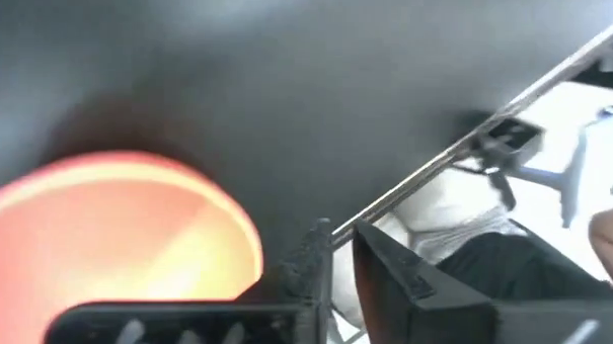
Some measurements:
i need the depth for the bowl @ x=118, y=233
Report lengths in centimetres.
about 24.0cm

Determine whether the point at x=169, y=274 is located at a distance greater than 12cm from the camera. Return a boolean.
true

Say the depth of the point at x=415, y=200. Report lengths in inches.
about 25.1in

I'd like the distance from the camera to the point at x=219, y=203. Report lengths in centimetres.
about 19.1cm

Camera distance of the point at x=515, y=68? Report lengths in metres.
about 0.353m

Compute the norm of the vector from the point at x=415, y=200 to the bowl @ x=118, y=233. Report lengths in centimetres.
about 53.1cm

